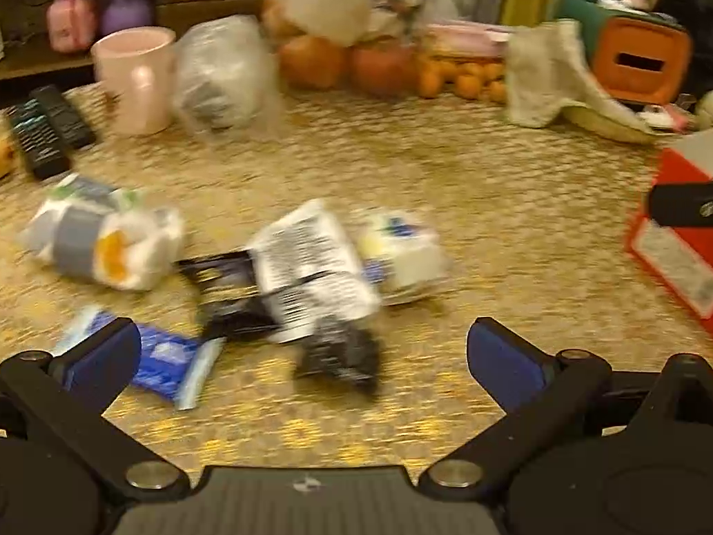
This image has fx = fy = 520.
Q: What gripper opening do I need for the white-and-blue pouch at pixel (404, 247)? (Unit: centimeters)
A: 5.3
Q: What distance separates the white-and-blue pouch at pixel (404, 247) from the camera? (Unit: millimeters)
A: 328
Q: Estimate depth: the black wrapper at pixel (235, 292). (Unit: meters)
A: 0.310
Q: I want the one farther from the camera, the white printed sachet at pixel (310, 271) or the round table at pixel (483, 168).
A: round table
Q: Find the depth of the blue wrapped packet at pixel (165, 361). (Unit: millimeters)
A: 283
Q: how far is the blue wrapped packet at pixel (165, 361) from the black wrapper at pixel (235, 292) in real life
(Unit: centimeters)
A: 6.0
